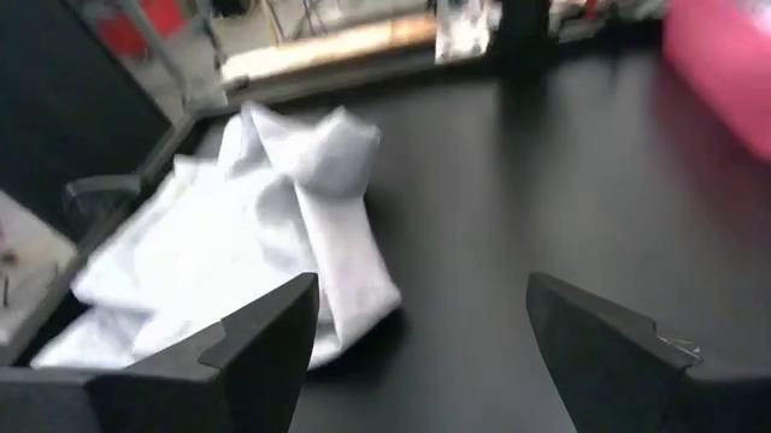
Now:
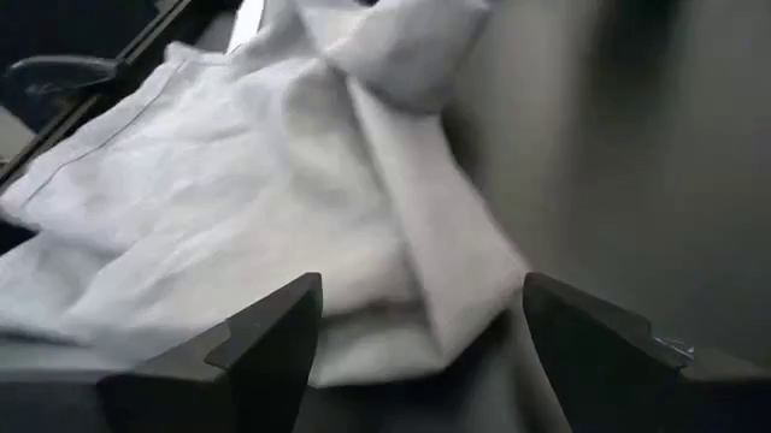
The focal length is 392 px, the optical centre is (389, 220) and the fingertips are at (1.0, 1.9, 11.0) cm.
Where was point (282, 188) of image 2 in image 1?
[255, 261]
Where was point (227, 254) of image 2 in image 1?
[221, 306]
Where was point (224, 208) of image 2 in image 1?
[219, 276]
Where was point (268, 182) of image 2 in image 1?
[247, 258]
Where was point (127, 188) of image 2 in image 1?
[154, 269]
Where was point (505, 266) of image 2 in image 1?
[383, 293]
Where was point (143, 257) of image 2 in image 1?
[169, 313]
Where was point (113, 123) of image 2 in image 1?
[142, 224]
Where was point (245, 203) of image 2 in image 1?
[233, 273]
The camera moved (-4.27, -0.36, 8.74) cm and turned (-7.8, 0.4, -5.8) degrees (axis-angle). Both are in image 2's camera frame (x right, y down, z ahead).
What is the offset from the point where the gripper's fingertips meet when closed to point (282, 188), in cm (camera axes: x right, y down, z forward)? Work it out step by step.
Match in image 1: (255, 261)
Lens distortion: small
With the camera's turn undone = (255, 261) rotated by (7.8, -0.4, 5.8) degrees = (252, 194)
Parallax in x = 252 − 282 = -30 px
Pixels from centre = 252 − 389 = -137 px
Depth = (focal length × move right − pixels from centre × move ahead) / parallax = (392 × (-4.27) − (-137) × 8.74) / (-30) = (-1673.84 − (-1197.38)) / (-30) = -476.46 / (-30) = 15.9 cm
Right of the camera = (x − centre x) × depth / focal length = (282 − 389) × 15.9 / 392 = -4.3 cm
Down from the camera = (y − centre y) × depth / focal length = (188 − 220) × 15.9 / 392 = -1.3 cm
Offset = (right, down, depth) − fingertips = (-4.3, -1.3, 15.9) − (1.0, 1.9, 11.0) = (-5.3, -3.2, 4.9) cm
Is that point where the fingertips would close? no
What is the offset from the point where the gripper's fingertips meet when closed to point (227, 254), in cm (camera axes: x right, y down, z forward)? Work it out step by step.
Match in image 1: (221, 306)
Lens distortion: small, but the shift is too small to rely on once the turn is undone
Depth by eye ≈ 13.9 cm
Right of the camera = (x − centre x) × depth / focal length = (227 − 389) × 13.9 / 392 = -5.7 cm
Down from the camera = (y − centre y) × depth / focal length = (254 − 220) × 13.9 / 392 = 1.2 cm
Offset = (right, down, depth) − fingertips = (-5.7, 1.2, 13.9) − (1.0, 1.9, 11.0) = (-6.7, -0.7, 2.9) cm
Is that point where the fingertips would close? no
